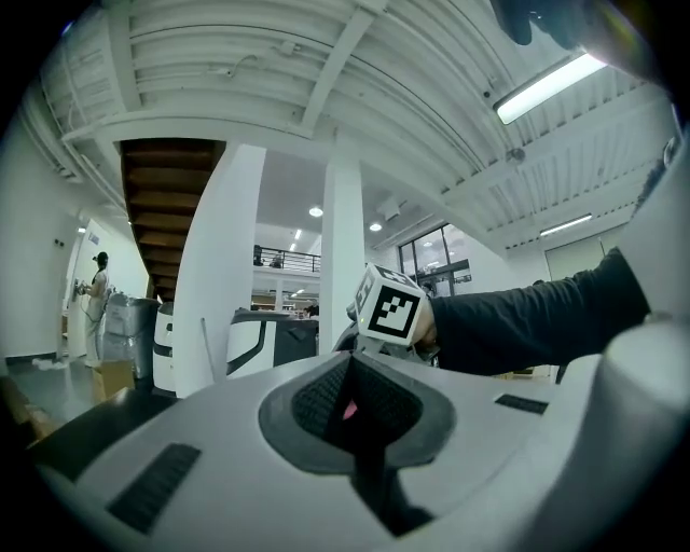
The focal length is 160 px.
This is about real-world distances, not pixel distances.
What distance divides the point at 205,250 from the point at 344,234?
0.973m

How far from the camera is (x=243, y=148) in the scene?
1145 mm

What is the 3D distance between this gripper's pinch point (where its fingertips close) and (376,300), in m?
0.069

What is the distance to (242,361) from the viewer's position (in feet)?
3.174

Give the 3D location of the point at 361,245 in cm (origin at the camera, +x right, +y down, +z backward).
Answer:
(7.7, -18.3, -106.9)

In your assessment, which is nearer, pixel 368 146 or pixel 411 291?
pixel 411 291

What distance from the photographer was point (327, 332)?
0.913m

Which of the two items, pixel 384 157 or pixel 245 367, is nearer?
pixel 245 367

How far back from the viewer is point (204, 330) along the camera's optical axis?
34.47 inches

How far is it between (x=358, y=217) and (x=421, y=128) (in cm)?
125.7

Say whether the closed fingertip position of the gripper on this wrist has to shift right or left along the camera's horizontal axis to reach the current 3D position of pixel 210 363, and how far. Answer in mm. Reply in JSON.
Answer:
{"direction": "left", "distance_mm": 1003}

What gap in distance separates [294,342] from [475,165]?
9.219ft

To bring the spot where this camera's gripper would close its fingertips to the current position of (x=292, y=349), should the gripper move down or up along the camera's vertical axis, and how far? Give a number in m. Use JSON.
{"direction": "down", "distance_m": 0.528}

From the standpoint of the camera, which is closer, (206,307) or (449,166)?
(206,307)

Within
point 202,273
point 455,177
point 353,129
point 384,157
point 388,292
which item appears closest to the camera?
point 388,292

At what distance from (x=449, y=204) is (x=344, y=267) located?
2.163m

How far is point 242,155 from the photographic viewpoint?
119.2 cm

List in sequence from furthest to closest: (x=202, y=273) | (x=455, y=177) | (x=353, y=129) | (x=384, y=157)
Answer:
(x=455, y=177), (x=384, y=157), (x=353, y=129), (x=202, y=273)

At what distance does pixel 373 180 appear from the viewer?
165.3 centimetres

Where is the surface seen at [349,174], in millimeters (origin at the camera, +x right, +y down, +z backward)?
(-2, -795, -1191)

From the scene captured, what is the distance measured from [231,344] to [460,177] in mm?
3149

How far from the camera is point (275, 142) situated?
1.124 m

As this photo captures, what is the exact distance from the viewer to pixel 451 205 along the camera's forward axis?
2.162m

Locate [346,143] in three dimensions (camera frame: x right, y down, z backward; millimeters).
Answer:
(-33, -1199, -1280)

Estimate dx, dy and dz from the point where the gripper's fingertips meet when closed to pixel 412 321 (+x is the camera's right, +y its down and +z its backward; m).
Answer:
(0.063, 0.003, -0.066)

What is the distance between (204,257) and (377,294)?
4.148ft

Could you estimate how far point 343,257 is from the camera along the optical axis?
0.980 metres
